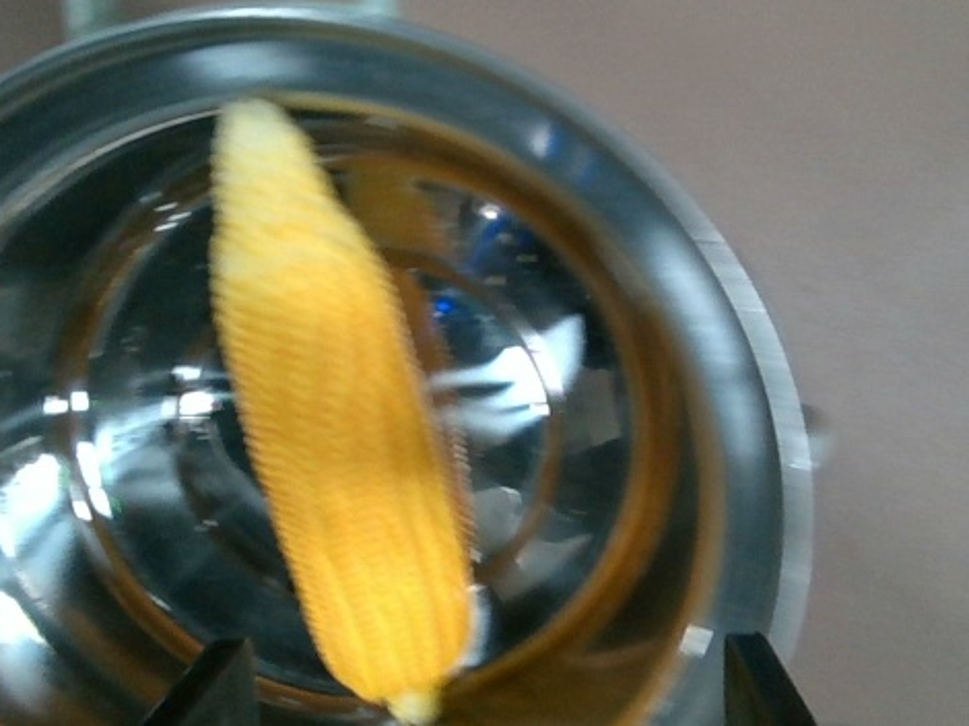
Looking at the corn at [355, 467], how wide is it, in cm? -> Maybe 4.4 centimetres.
Need to know how long the corn at [355, 467] is before moving on. (in cm) -> Roughly 17.7 centimetres.
